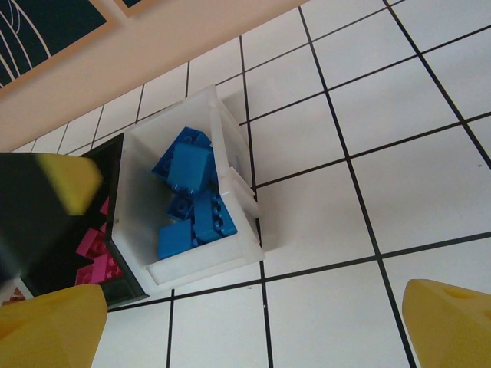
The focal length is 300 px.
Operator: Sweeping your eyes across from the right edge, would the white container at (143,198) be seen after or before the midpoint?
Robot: after
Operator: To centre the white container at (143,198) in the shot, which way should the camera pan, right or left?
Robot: left
